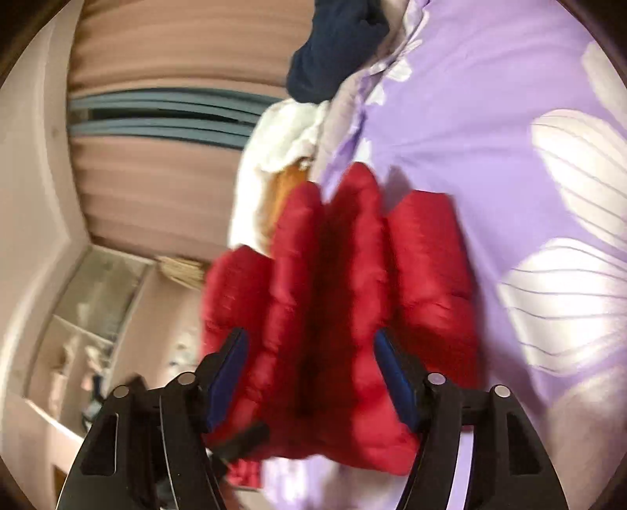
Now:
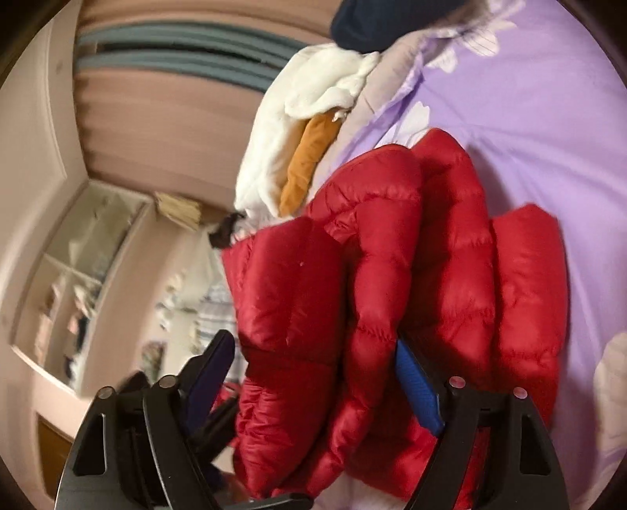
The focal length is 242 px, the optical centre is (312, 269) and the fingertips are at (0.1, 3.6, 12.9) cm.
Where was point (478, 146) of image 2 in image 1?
[397, 164]
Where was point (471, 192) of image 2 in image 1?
[371, 201]
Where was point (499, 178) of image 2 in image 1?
[409, 184]
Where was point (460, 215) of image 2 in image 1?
[362, 220]
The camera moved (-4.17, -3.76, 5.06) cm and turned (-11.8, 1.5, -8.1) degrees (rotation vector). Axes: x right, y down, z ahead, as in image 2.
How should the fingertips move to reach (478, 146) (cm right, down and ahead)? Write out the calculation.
Match in image 1: (397, 164)
Lens distortion: too large to triangulate
Depth by eye: about 16.2 cm
Right of the camera: about 15.2 cm
Down from the camera: about -11.3 cm
From the fingertips = (right, down, depth) - fingertips = (15.2, -11.3, 16.2) - (0.1, 3.6, 12.9) = (15.1, -14.9, 3.3) cm
Is that point where the fingertips would close? no
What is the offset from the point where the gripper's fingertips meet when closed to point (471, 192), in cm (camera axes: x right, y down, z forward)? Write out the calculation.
Match in image 1: (371, 201)
Lens distortion: too large to triangulate
Depth by eye: about 11.1 cm
Right of the camera: about 9.0 cm
Down from the camera: about -4.4 cm
From the fingertips = (right, down, depth) - fingertips = (9.0, -4.4, 11.1) - (0.1, 3.6, 12.9) = (8.9, -8.0, -1.8) cm
Is that point where the fingertips would close? no
